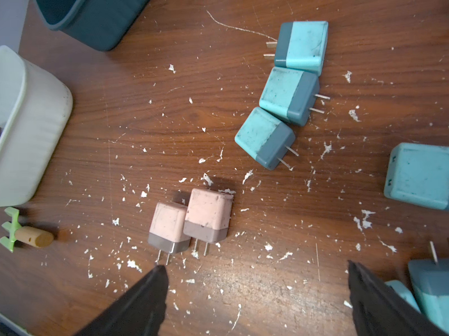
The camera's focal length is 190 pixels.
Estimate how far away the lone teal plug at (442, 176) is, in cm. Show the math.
Actual span ≈ 4.2 cm
Edge pixels: (437, 209), (448, 147)
Span in the image = sqrt((448 - 437)^2 + (209 - 147)^2) = 63 px
Depth = focal length * actual span / span in the image = 190 * 4.2 / 63 = 12.7 cm
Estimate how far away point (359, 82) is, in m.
0.182
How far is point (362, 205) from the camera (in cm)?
16.9
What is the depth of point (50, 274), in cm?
30.6
